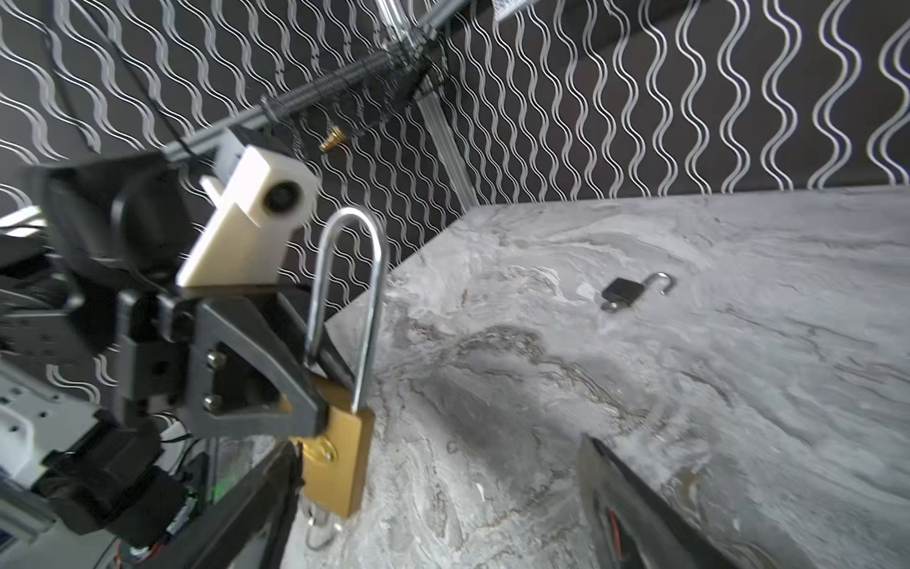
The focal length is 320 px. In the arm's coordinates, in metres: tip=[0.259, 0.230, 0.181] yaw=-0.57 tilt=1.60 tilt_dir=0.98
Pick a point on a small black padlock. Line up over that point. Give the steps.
Small black padlock: at (623, 289)
Spot straight below the gripper: below the image
Offset right in the image ~ 0.160 m
Offset up in the image ~ 0.244 m
Image right, in the arm's axes = (cos(yaw), sin(yaw)) = (cos(-0.57), sin(-0.57)) = (0.842, -0.540)
Image up, in the arm's axes = (-sin(yaw), cos(yaw)) = (0.540, 0.842)
Move = offset right * image right + offset up * image up = 0.160 * (0.842, -0.540) + 0.244 * (0.540, 0.842) = (0.266, 0.119) m
New position = tip + move = (0.259, 0.230) + (0.266, 0.119) = (0.525, 0.349) m
Length of the move = sqrt(0.266**2 + 0.119**2) = 0.291 m
Lined up before moving (within 0.02 m)? 0.291 >= 0.02, so no
